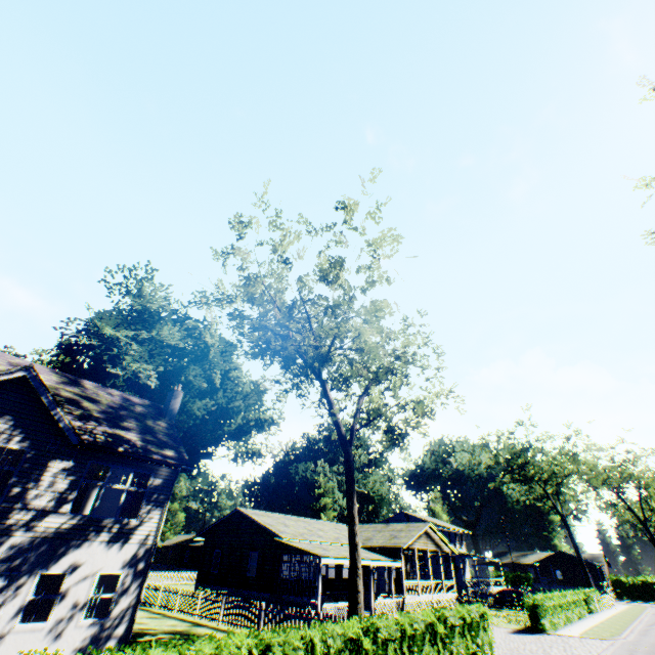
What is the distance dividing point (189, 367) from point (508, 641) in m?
42.5

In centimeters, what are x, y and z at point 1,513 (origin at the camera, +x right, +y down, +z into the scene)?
(-1163, 663, 1169)

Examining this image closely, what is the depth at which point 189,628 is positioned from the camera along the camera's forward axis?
17297 mm

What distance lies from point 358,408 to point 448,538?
45.3 m

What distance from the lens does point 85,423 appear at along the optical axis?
15.3 m

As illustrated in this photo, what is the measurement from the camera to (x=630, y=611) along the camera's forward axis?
1366 inches

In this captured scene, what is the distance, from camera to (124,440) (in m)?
15.8

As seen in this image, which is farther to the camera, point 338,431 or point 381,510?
point 381,510

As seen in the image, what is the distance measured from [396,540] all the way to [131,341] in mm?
36907

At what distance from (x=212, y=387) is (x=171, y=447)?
35.8 metres

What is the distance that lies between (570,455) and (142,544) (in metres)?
52.1

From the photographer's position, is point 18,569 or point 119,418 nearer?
point 18,569

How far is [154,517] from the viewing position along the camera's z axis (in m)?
15.2

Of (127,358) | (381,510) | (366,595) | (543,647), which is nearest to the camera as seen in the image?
(543,647)

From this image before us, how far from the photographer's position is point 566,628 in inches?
877

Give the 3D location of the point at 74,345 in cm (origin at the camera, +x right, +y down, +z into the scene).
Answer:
(-2874, 203, 3716)

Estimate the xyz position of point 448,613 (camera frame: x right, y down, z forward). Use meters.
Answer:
(4.76, 11.23, 12.86)

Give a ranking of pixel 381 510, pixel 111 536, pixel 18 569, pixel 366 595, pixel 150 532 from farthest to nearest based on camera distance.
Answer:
pixel 381 510 → pixel 366 595 → pixel 150 532 → pixel 111 536 → pixel 18 569

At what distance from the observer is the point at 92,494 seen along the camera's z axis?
21.7m

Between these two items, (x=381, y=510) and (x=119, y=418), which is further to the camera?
(x=381, y=510)

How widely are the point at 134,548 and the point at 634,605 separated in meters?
60.8

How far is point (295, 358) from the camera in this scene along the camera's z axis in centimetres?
2311

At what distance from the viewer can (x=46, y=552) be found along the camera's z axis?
40.0ft
